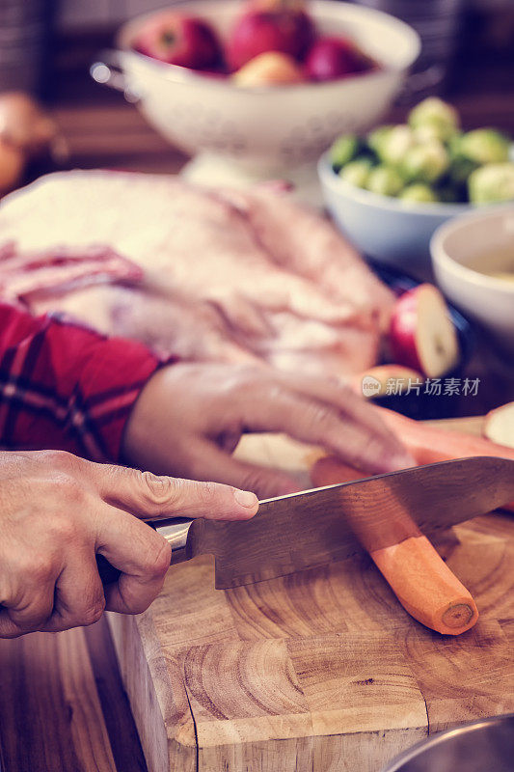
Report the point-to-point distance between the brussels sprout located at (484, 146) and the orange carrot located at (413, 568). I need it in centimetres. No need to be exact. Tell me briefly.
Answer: Around 46 cm, point to point.
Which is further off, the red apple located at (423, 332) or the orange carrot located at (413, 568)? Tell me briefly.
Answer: The red apple.
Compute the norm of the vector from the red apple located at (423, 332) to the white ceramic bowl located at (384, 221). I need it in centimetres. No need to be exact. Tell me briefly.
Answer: About 15 cm, straight-line.
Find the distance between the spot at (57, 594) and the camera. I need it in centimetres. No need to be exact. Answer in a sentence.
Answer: That's 69 cm.
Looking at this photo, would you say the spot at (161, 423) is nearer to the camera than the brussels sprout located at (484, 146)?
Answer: yes
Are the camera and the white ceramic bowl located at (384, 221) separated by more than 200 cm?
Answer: no
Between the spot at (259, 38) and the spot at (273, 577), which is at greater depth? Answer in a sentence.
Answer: I think the spot at (259, 38).
